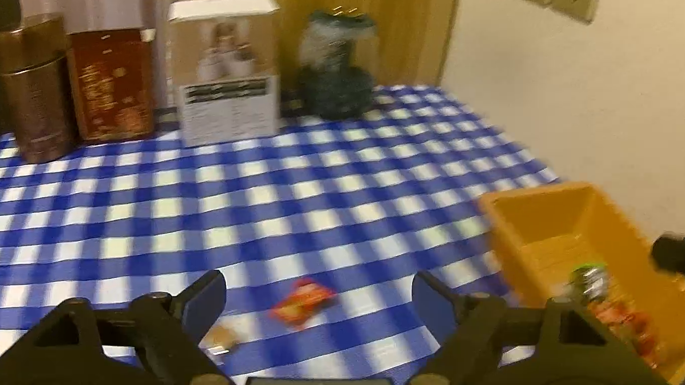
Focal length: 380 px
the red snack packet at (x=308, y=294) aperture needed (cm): 2.7
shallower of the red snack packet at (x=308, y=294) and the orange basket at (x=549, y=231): red snack packet
